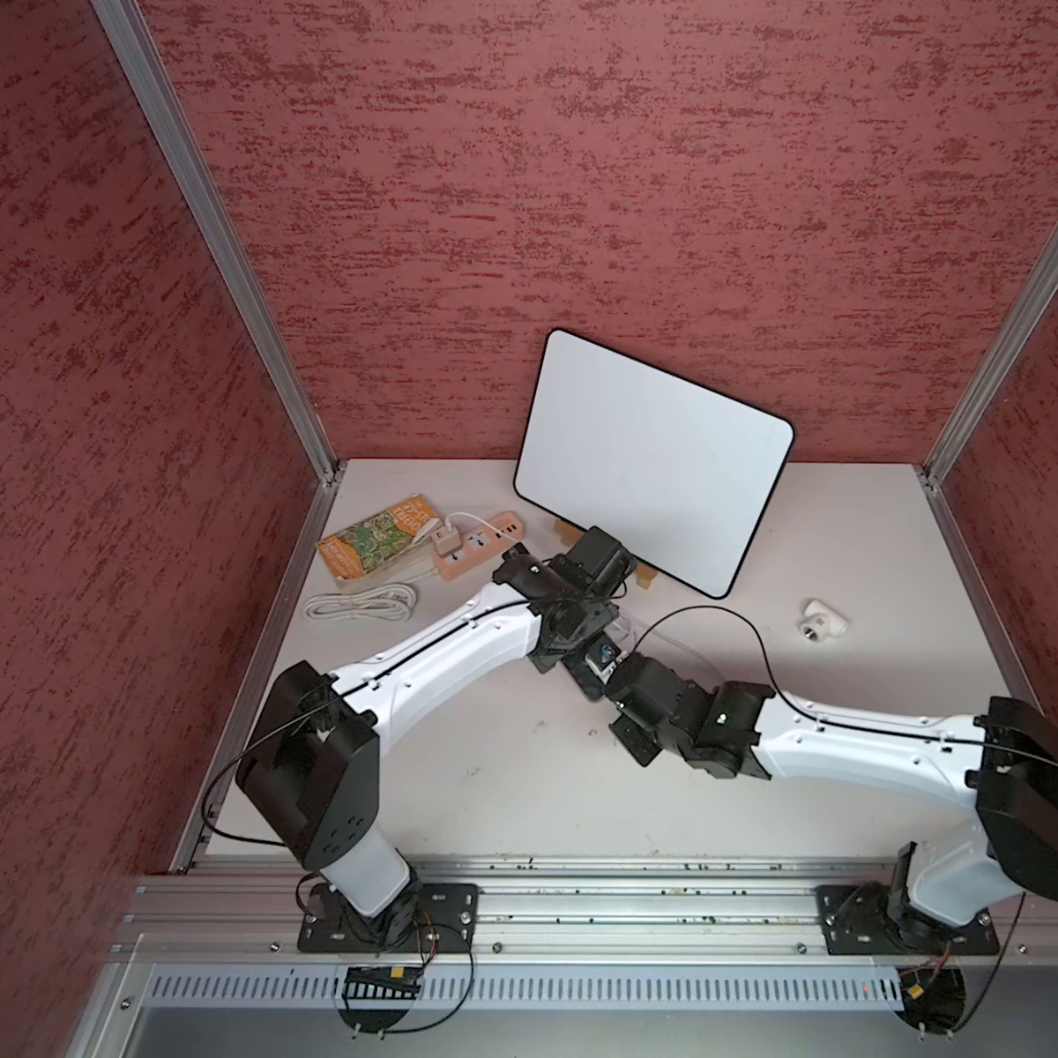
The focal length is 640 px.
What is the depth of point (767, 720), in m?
0.567
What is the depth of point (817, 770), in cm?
54.1
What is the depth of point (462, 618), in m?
0.542
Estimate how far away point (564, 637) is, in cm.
62.1
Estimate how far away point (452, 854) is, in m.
0.797
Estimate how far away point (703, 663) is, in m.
0.974
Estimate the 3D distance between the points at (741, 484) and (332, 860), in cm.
65.2
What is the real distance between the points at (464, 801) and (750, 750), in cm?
45.9
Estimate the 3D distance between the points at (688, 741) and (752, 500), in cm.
39.7
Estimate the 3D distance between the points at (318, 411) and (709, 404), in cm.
73.1
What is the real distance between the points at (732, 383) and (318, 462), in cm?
79.4
